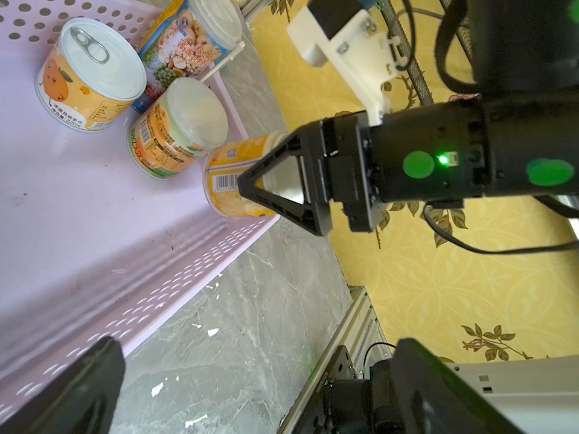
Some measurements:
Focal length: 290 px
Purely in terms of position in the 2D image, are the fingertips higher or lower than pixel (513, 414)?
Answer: higher
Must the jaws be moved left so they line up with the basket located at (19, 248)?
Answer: yes
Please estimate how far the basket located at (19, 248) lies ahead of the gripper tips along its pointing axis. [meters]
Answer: 0.109
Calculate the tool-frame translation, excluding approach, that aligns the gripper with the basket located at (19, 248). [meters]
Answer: left 0.174 and down 0.043
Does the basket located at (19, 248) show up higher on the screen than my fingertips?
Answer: yes
